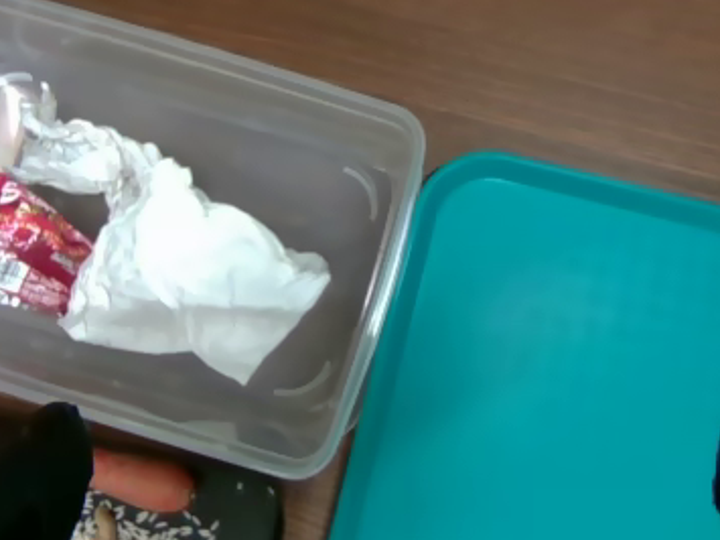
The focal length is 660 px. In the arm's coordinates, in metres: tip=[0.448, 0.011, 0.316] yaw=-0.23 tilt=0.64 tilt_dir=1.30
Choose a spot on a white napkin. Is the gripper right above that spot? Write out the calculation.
White napkin: at (193, 285)
Where the gripper would land: (385, 355)
Offset right in the image ≈ -0.110 m
Offset up in the image ≈ 0.039 m
Image right, in the arm's axes = (cos(yaw), sin(yaw)) = (cos(-0.23), sin(-0.23)) = (0.974, -0.228)
Image up, in the arm's axes = (-sin(yaw), cos(yaw)) = (0.228, 0.974)
Move = offset right × image right + offset up × image up = -0.110 × (0.974, -0.228) + 0.039 × (0.228, 0.974) = (-0.098, 0.063) m
Goal = tip + move = (0.448, 0.011) + (-0.098, 0.063) = (0.350, 0.074) m
Distance to move = √((-0.098)² + 0.063²) = 0.117 m
Lined up (within 0.02 m)? 0.117 ≥ 0.02, so no
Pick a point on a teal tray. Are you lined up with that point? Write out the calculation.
Teal tray: at (621, 313)
Where the gripper would land: (385, 355)
Offset right in the image ≈ 0.148 m
Offset up in the image ≈ 0.026 m
Image right, in the arm's axes = (cos(yaw), sin(yaw)) = (cos(-0.23), sin(-0.23)) = (0.974, -0.228)
Image up, in the arm's axes = (-sin(yaw), cos(yaw)) = (0.228, 0.974)
Move = offset right × image right + offset up × image up = 0.148 × (0.974, -0.228) + 0.026 × (0.228, 0.974) = (0.150, -0.008) m
Goal = tip + move = (0.448, 0.011) + (0.150, -0.008) = (0.598, 0.003) m
Distance to move = √(0.150² + (-0.008)²) = 0.150 m
Lined up (within 0.02 m)? 0.150 ≥ 0.02, so no
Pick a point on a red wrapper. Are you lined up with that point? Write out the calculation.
Red wrapper: at (23, 248)
Where the gripper would land: (385, 355)
Offset right in the image ≈ -0.211 m
Offset up in the image ≈ 0.058 m
Image right, in the arm's axes = (cos(yaw), sin(yaw)) = (cos(-0.23), sin(-0.23)) = (0.974, -0.228)
Image up, in the arm's axes = (-sin(yaw), cos(yaw)) = (0.228, 0.974)
Move = offset right × image right + offset up × image up = -0.211 × (0.974, -0.228) + 0.058 × (0.228, 0.974) = (-0.192, 0.105) m
Goal = tip + move = (0.448, 0.011) + (-0.192, 0.105) = (0.256, 0.116) m
Distance to move = √((-0.192)² + 0.105²) = 0.219 m
Lined up (within 0.02 m)? 0.219 ≥ 0.02, so no
